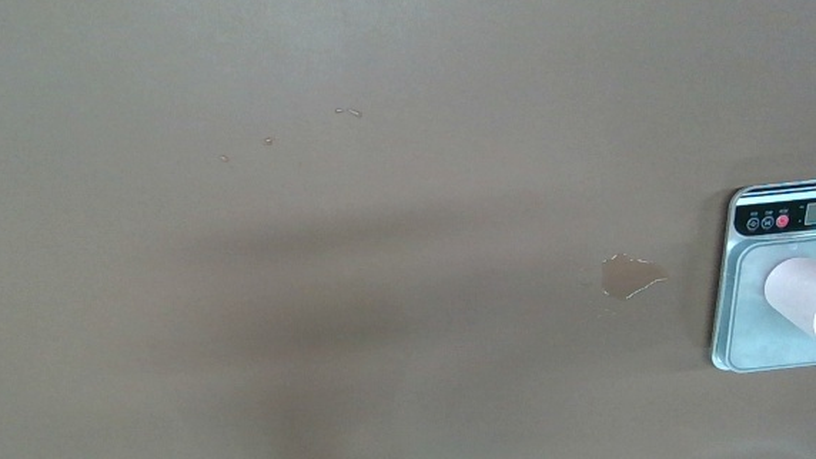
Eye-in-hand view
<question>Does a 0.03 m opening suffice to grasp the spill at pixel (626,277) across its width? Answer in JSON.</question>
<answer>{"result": false}</answer>
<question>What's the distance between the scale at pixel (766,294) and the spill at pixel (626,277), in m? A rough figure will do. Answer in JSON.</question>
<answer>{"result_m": 0.13}</answer>
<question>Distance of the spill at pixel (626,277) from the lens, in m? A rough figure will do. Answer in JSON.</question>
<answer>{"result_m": 0.58}</answer>
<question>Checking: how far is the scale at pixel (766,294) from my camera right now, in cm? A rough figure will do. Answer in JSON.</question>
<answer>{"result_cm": 55}</answer>
